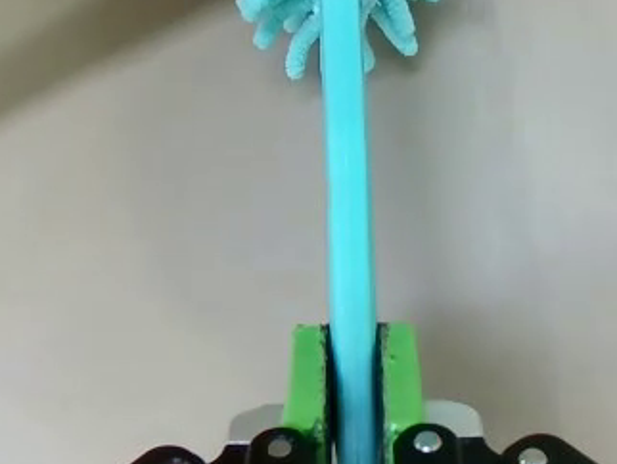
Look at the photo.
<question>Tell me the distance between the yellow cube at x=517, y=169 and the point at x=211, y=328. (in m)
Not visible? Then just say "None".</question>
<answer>None</answer>
<question>Check whether the camera can see a teal duster. (Y/N)</question>
<answer>Y.</answer>
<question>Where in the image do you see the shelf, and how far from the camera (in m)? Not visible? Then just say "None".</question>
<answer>None</answer>
